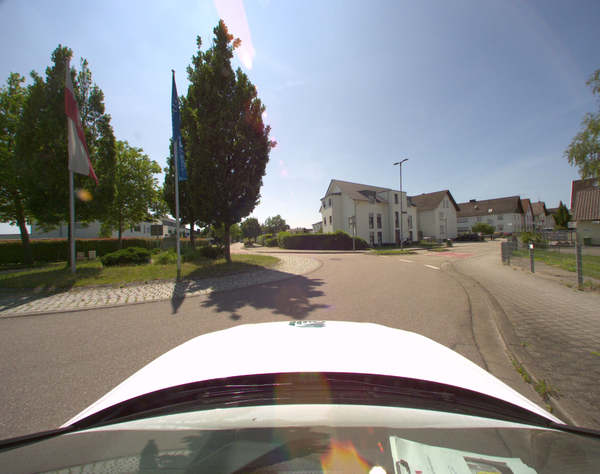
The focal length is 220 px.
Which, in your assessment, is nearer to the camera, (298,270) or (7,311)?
(7,311)

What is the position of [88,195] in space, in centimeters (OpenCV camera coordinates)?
(-1007, -186, 1046)

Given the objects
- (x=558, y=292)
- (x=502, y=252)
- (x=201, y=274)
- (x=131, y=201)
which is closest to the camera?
(x=558, y=292)

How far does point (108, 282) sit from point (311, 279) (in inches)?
250

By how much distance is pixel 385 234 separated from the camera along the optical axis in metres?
35.5

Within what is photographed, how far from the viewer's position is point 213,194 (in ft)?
32.0

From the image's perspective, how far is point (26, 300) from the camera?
569 centimetres

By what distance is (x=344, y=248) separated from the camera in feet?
89.3

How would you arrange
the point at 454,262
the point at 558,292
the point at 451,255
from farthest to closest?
the point at 451,255, the point at 454,262, the point at 558,292

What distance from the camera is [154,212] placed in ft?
88.2

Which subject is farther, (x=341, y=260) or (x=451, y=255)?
(x=451, y=255)

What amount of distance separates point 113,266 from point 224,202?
5.66m

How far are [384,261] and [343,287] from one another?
25.6ft

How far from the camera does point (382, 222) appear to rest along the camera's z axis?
116 ft

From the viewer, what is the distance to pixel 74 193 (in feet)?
31.1

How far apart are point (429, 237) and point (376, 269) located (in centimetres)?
3985

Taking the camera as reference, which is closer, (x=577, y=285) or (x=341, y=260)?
(x=577, y=285)

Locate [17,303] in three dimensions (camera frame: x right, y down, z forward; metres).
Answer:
(-6.93, 1.62, 5.42)

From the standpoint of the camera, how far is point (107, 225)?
26451 millimetres

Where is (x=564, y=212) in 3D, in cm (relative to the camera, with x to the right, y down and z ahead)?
(4745, -413, 4086)

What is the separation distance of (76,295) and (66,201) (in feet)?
20.8

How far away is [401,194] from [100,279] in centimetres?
3713

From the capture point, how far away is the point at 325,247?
27657 mm
